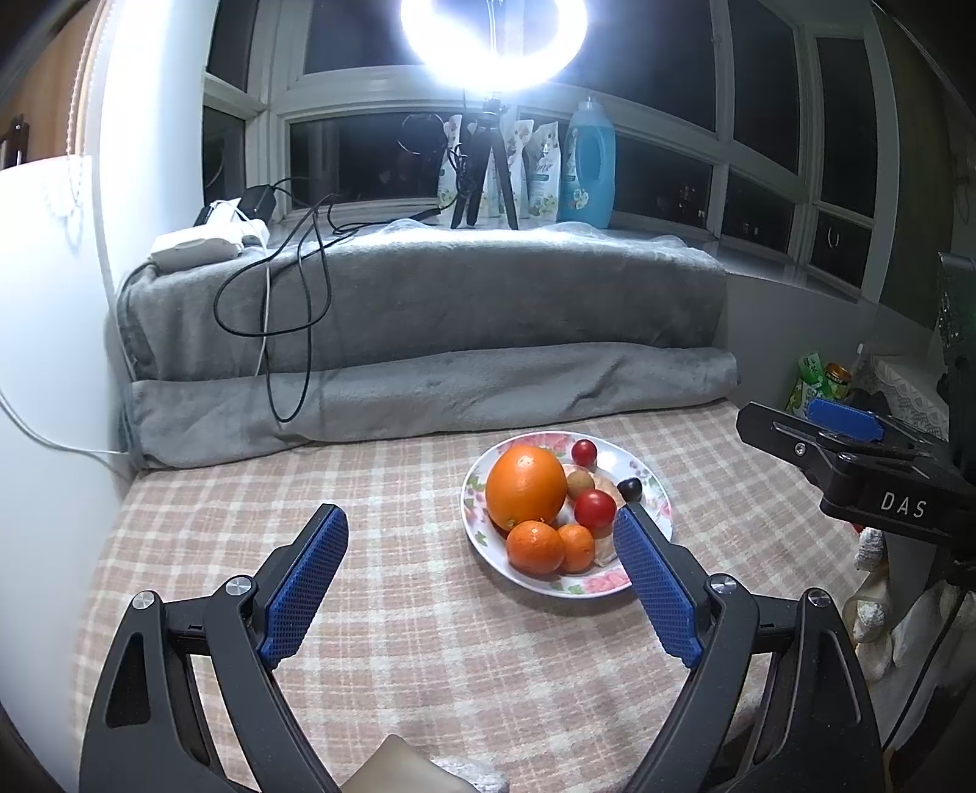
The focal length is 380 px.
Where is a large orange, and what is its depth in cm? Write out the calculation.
Location: (526, 480)
Edge pixels: (485, 494), (565, 477)
Size in the image = √((565 - 485)² + (494 - 477)²) = 82 px
Real size ≈ 6.3 cm
Depth = focal length · real size / size in the image = 380 · 6.3 / 82 = 29.2 cm
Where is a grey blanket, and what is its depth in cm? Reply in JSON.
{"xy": [445, 331], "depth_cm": 40.9}
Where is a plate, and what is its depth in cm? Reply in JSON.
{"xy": [601, 582], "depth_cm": 23.6}
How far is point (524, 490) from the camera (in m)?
0.267
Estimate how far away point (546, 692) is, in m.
0.186
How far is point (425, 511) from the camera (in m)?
0.321
